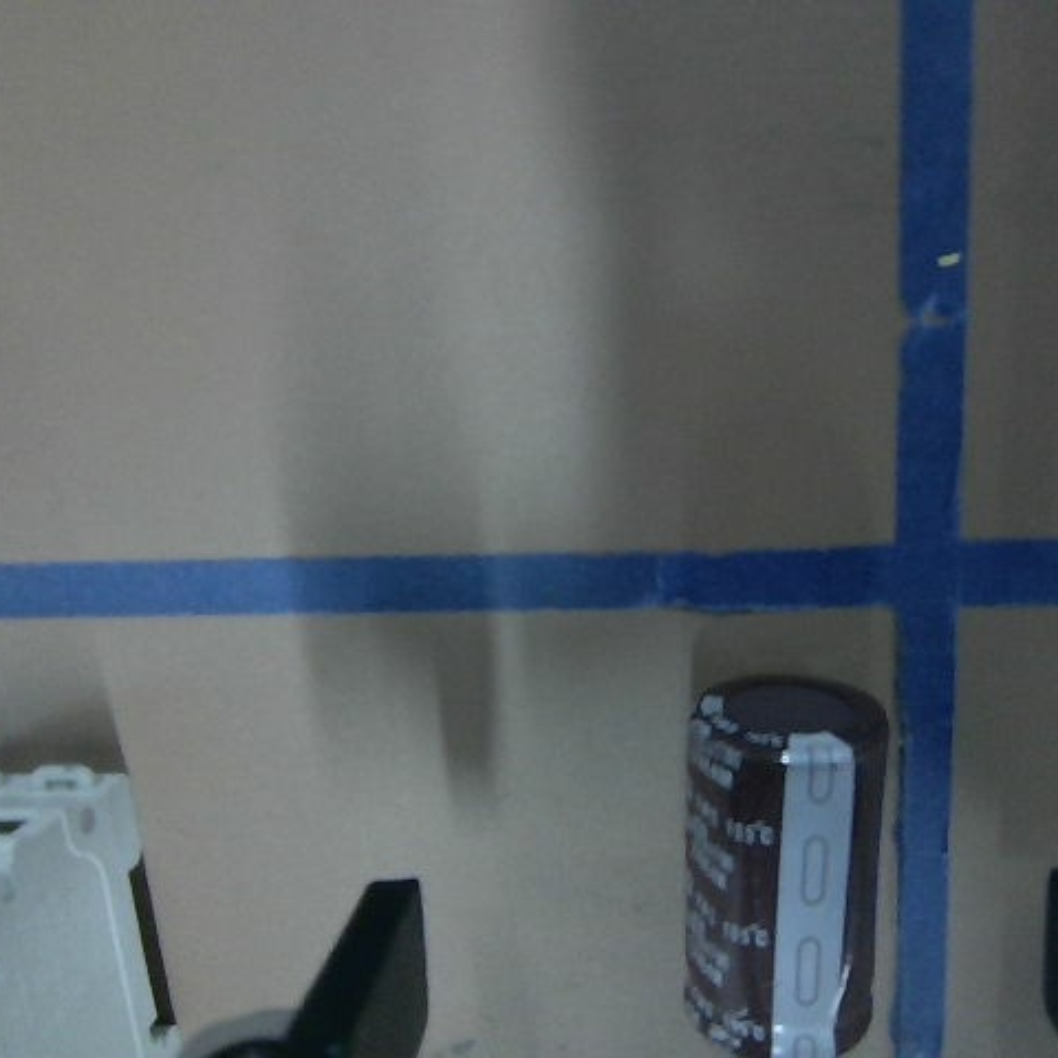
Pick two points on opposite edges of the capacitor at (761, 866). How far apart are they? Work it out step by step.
Real span ≈ 2.8 cm
Opposite edges: (689, 862), (876, 873)
Span in pixels = √((876 − 689)² + (873 − 862)²) = 187 px
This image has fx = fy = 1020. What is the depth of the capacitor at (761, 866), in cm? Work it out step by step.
Depth = focal length × real span ÷ span in pixels = 1020 × 2.8 ÷ 187 = 15.3 cm
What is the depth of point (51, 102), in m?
0.152
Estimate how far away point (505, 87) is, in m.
0.147
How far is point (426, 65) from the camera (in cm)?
14.7
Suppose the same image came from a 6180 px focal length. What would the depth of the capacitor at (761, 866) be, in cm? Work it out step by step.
Depth = focal length × real span ÷ span in pixels = 6180 × 2.8 ÷ 187 = 92.5 cm
